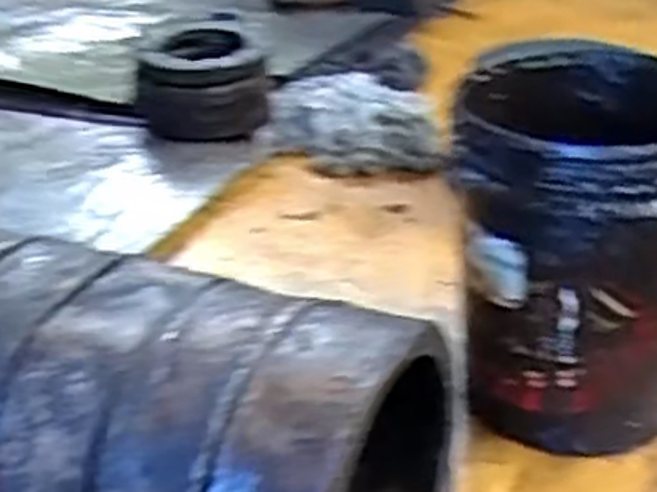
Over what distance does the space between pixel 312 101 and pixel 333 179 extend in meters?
0.219

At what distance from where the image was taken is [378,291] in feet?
4.713

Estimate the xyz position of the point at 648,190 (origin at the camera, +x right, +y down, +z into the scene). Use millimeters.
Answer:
(298, -51, 935)

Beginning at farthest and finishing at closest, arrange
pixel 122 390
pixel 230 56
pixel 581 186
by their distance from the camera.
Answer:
pixel 230 56, pixel 581 186, pixel 122 390

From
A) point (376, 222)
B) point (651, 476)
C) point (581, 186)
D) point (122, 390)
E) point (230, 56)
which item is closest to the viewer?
point (122, 390)

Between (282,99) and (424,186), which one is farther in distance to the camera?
(282,99)

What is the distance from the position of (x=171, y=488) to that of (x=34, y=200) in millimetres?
1091

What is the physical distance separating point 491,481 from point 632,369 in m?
0.190

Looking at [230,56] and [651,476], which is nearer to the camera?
[651,476]

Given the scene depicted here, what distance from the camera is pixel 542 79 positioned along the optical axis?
116.2 centimetres

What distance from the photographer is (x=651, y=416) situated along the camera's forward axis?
1.095 metres

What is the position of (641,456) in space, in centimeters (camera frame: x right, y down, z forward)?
(34.4, 23.1, 109.9)

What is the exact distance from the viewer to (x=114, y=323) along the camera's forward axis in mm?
822

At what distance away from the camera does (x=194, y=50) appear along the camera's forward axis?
1.854 meters

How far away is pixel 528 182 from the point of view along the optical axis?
0.963 metres

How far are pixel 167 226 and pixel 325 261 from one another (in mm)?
278

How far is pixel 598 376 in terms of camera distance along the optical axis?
3.451 ft

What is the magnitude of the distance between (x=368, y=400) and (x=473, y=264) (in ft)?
1.221

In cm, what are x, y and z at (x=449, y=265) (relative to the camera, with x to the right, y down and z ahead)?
(18.0, 3.0, 147.9)

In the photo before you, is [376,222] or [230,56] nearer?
[376,222]

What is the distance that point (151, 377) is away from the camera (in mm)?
769

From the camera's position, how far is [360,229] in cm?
158.5

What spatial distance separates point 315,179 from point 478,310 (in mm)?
680
